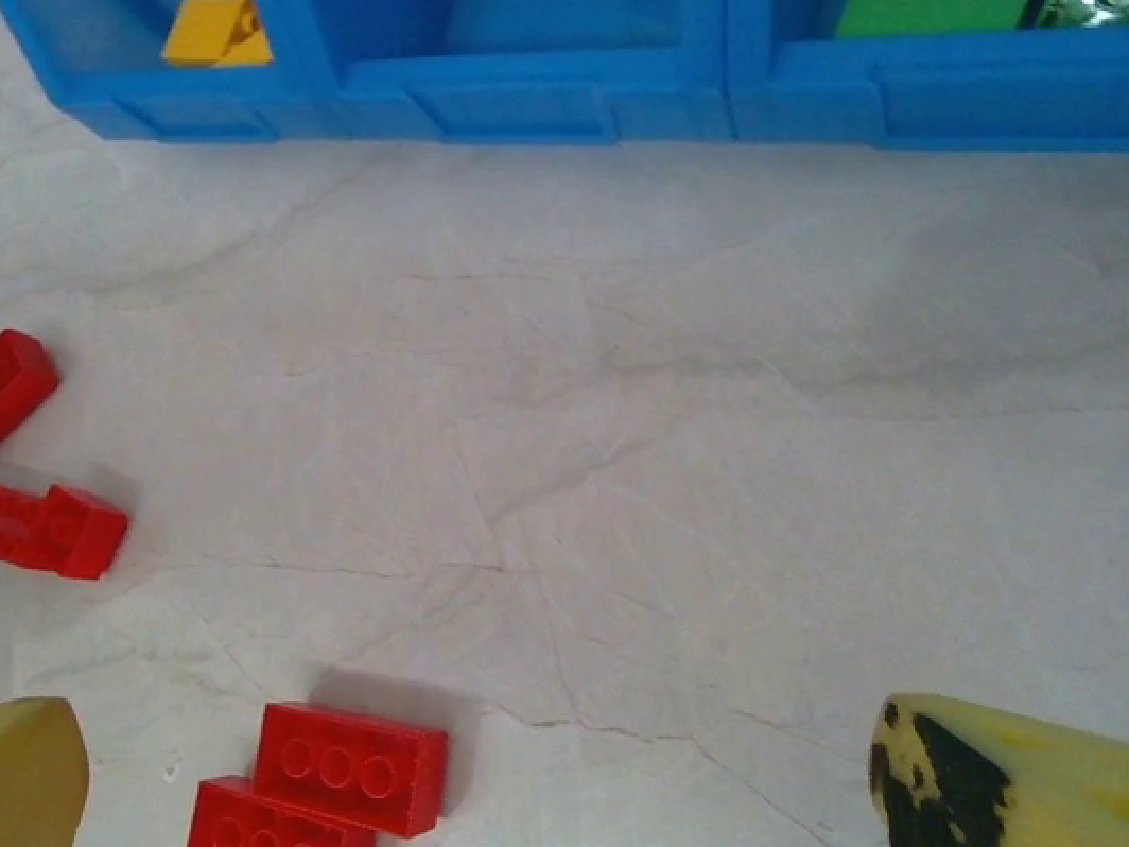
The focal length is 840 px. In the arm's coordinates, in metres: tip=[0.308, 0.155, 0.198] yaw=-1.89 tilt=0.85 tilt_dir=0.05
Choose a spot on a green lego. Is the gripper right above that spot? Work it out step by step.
Green lego: pixel (877, 9)
Going straight down, the gripper lands at: (702, 713)
Gap right in the image ≈ 0.077 m
Gap up in the image ≈ 0.203 m
Image right, in the arm's axes = (cos(yaw), sin(yaw)) = (cos(-1.89), sin(-1.89)) = (-0.314, -0.949)
Image up, in the arm's axes = (-sin(yaw), cos(yaw)) = (0.949, -0.314)
Move = gap right × image right + gap up × image up = 0.077 × (-0.314, -0.949) + 0.203 × (0.949, -0.314) = (0.168, -0.137) m
Target = tip + move = (0.308, 0.155) + (0.168, -0.137) = (0.476, 0.018) m
Distance to move = √(0.168² + (-0.137)²) = 0.217 m
Lined up (within 0.02 m)? 0.217 ≥ 0.02, so no
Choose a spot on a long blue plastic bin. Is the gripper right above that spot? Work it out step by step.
Long blue plastic bin: pixel (414, 26)
Going straight down, the gripper lands at: (702, 713)
Gap right in the image ≈ -0.085 m
Gap up in the image ≈ 0.268 m
Image right, in the arm's axes = (cos(yaw), sin(yaw)) = (cos(-1.89), sin(-1.89)) = (-0.314, -0.949)
Image up, in the arm's axes = (-sin(yaw), cos(yaw)) = (0.949, -0.314)
Move = gap right × image right + gap up × image up = -0.085 × (-0.314, -0.949) + 0.268 × (0.949, -0.314) = (0.281, -0.003) m
Target = tip + move = (0.308, 0.155) + (0.281, -0.003) = (0.589, 0.152) m
Distance to move = √(0.281² + (-0.003)²) = 0.281 m
Lined up (within 0.02 m)? 0.281 ≥ 0.02, so no
